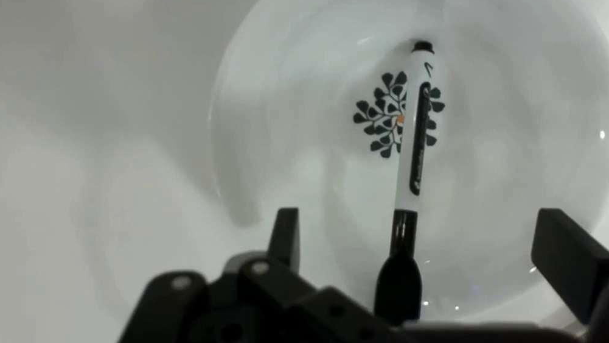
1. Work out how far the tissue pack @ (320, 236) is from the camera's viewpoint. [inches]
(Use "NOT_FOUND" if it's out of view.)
NOT_FOUND
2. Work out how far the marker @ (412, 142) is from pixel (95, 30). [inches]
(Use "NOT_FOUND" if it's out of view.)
Looks like 6.3 inches.
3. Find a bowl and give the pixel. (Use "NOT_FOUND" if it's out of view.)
(541, 106)
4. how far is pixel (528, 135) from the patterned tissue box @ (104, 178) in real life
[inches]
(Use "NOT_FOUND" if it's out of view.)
NOT_FOUND
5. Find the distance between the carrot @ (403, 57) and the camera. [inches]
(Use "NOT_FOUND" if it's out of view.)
NOT_FOUND
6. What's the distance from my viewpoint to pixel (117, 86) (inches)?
Around 9.0 inches.
